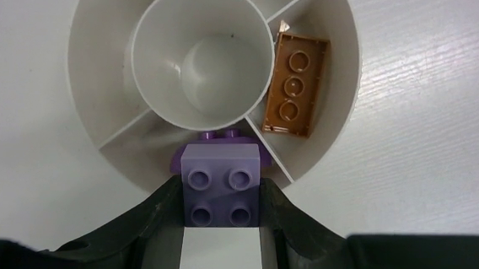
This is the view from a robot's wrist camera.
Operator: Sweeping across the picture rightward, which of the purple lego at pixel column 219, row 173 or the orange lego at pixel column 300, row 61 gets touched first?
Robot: The purple lego
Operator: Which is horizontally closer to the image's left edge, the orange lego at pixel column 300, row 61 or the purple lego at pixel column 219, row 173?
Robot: The purple lego
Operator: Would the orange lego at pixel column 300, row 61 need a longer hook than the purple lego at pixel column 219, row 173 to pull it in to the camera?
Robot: Yes
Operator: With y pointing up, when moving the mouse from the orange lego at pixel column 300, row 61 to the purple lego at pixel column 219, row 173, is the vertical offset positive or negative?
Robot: Negative
